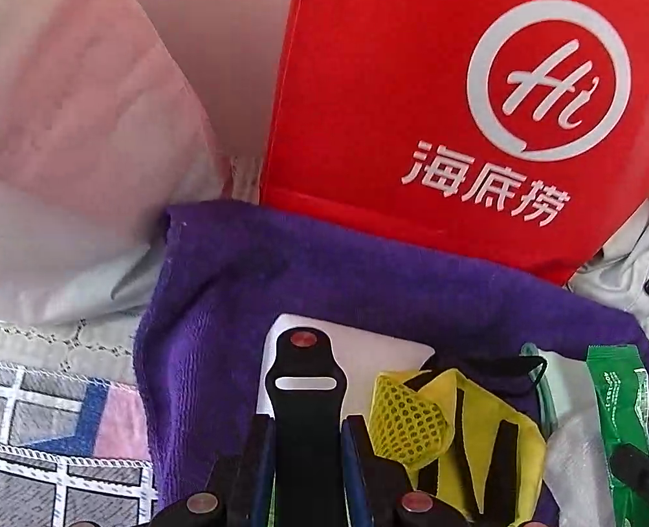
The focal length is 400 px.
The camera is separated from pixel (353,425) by 10.6 centimetres.
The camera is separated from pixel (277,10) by 21.1 centimetres.
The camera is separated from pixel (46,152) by 9.4 centimetres.
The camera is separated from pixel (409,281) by 21.9 centimetres.
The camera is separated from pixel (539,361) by 17.3 centimetres.
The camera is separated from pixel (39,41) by 7.4 centimetres.
